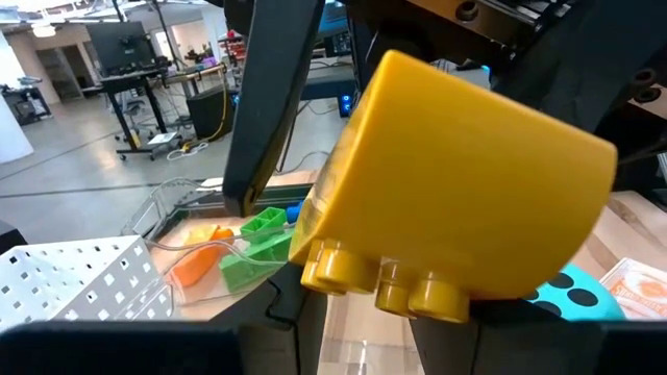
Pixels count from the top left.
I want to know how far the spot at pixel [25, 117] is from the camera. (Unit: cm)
I'd estimate 501.5 centimetres.

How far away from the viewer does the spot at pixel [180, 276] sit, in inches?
It's 16.8 inches away.

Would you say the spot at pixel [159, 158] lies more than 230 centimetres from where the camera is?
Yes.

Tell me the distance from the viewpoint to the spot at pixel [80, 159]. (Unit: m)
I'd estimate 4.682 metres.

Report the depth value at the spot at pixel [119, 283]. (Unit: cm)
Depth: 29.0 centimetres.

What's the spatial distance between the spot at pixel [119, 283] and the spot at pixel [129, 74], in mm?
~4821 millimetres

